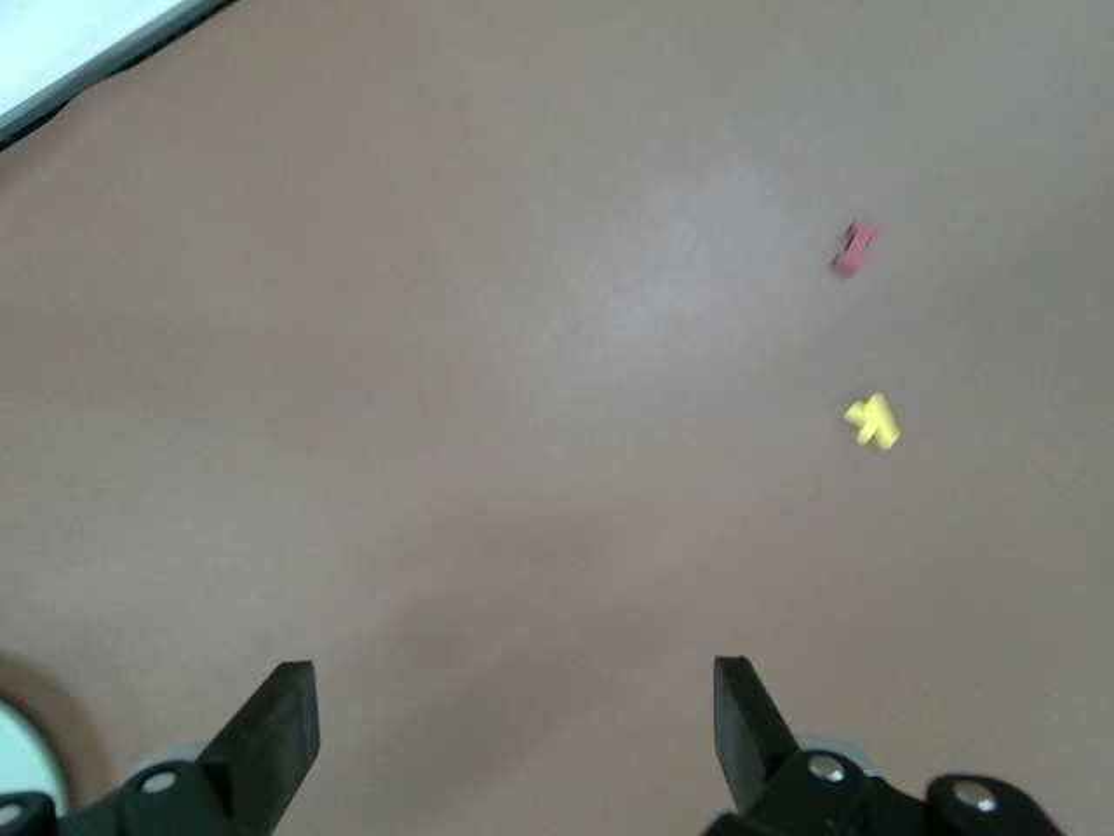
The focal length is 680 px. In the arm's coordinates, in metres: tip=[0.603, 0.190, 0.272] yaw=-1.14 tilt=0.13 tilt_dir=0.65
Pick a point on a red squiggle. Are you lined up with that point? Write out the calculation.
Red squiggle: pixel (853, 248)
Where the gripper would land: (552, 515)
Offset right in the picture ≈ 0.198 m
Offset up in the picture ≈ 0.172 m
Picture right, in the arm's axes = (cos(yaw), sin(yaw)) = (cos(-1.14), sin(-1.14)) = (0.418, -0.909)
Picture up, in the arm's axes = (-sin(yaw), cos(yaw)) = (0.909, 0.418)
Move = offset right * picture right + offset up * picture up = 0.198 * (0.418, -0.909) + 0.172 * (0.909, 0.418) = (0.239, -0.108) m
Goal = tip + move = (0.603, 0.190) + (0.239, -0.108) = (0.842, 0.082) m
Distance to move = sqrt(0.239^2 + (-0.108)^2) = 0.262 m
Lined up (within 0.02 m)? 0.262 >= 0.02, so no
